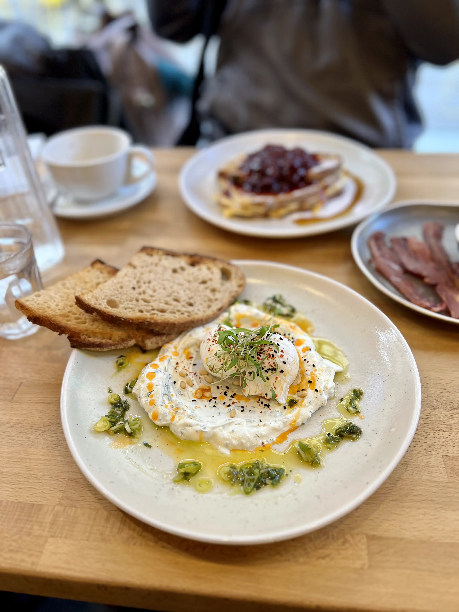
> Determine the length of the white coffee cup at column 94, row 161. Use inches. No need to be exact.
5 inches
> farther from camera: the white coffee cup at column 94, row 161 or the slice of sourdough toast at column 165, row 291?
The white coffee cup
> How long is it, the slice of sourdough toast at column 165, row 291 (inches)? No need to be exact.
6 inches
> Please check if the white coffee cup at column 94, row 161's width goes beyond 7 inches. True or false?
False
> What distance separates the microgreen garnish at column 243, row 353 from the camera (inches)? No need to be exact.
18 inches
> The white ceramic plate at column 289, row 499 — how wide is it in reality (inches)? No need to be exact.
9 inches
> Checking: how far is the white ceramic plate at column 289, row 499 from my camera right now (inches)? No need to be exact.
16 inches
